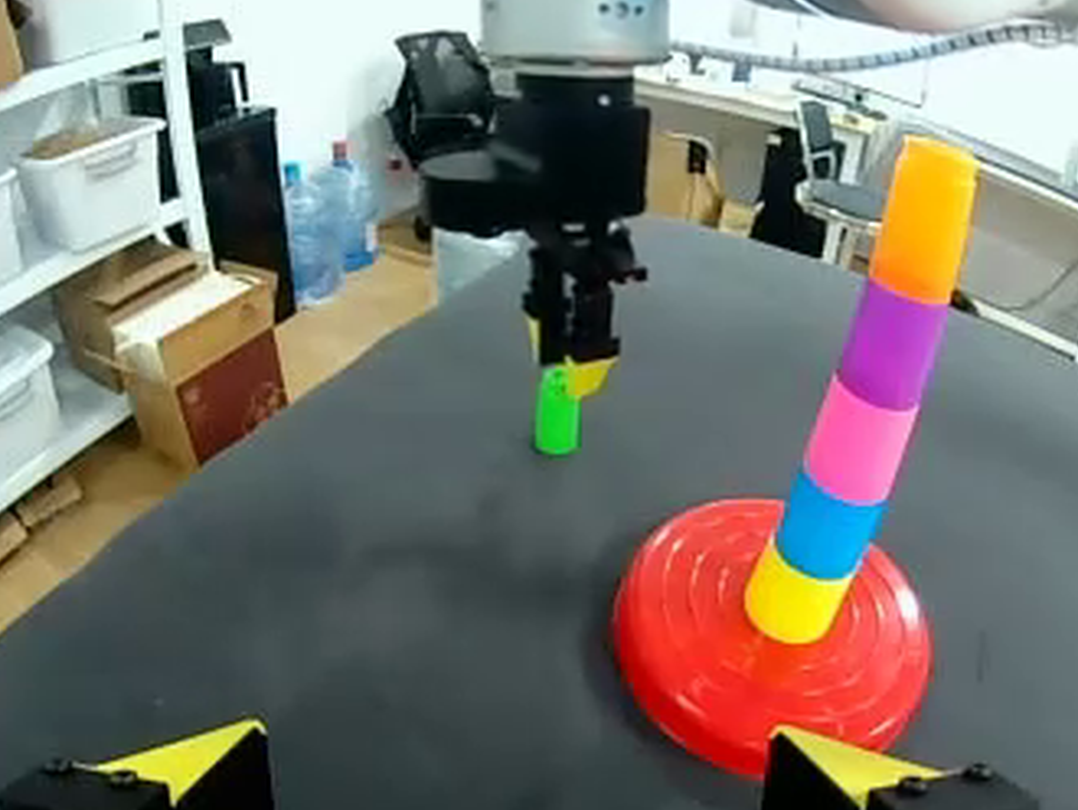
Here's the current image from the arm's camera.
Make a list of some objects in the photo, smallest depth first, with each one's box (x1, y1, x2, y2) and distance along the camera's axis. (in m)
- red round plate: [614, 500, 931, 777], 0.315 m
- clear plastic bin: [16, 118, 167, 248], 1.130 m
- cardboard box: [52, 238, 206, 389], 1.330 m
- cardboard box: [121, 265, 287, 470], 1.373 m
- black office chair: [797, 101, 882, 238], 1.693 m
- cardboard box: [647, 131, 725, 225], 2.263 m

